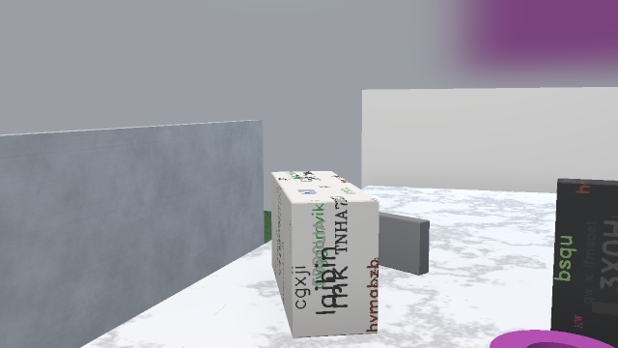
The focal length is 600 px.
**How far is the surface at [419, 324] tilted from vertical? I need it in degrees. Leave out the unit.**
90

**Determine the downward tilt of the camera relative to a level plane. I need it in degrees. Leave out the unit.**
7

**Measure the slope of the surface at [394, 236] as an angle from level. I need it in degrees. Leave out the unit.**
90

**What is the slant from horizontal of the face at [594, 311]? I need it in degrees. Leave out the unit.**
90

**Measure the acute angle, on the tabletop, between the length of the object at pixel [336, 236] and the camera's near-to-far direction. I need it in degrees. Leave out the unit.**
8

